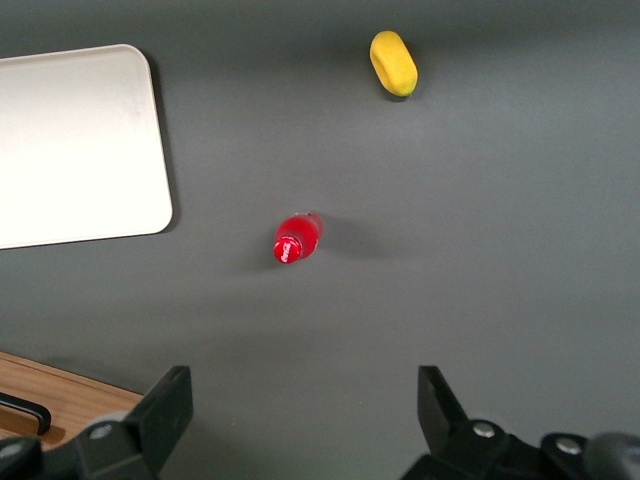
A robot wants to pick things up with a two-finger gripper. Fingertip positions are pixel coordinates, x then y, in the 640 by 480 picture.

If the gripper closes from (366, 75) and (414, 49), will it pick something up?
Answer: Yes

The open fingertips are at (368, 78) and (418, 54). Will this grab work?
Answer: Yes

